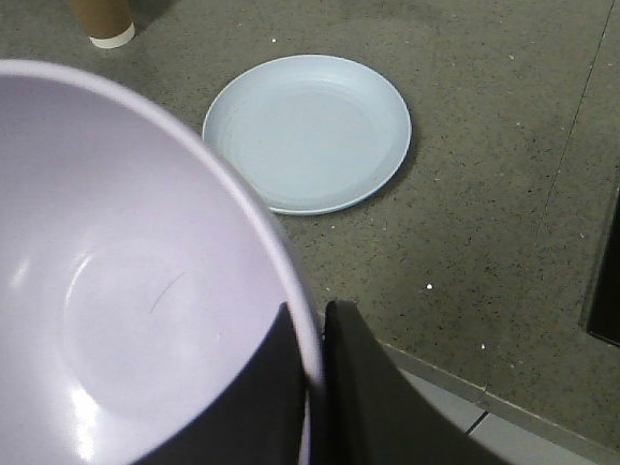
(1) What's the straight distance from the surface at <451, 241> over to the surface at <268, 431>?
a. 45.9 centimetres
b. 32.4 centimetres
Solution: a. 45.9 centimetres
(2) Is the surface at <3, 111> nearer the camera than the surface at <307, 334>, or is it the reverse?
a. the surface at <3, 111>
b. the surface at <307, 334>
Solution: b. the surface at <307, 334>
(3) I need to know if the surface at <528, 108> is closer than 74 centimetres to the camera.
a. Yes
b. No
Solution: a. Yes
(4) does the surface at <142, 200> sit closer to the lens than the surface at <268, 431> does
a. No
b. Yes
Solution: a. No
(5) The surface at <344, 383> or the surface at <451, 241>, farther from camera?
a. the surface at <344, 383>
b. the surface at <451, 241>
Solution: b. the surface at <451, 241>
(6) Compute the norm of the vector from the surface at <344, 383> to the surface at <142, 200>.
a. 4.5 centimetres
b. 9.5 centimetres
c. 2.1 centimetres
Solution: b. 9.5 centimetres
